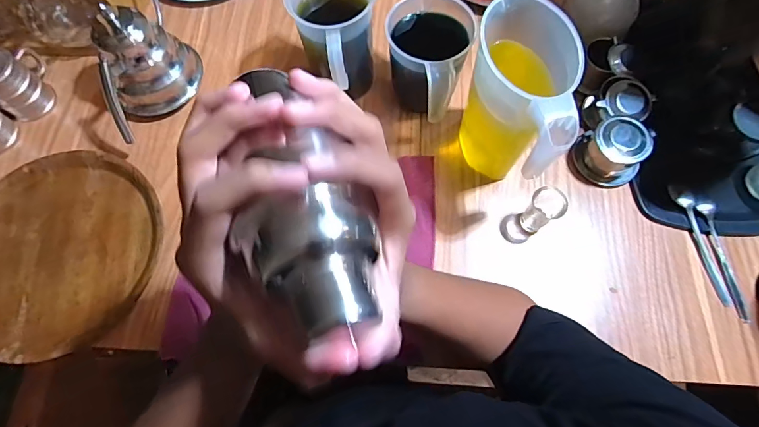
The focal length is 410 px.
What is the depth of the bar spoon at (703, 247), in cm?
55.7
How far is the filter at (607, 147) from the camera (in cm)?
58.7
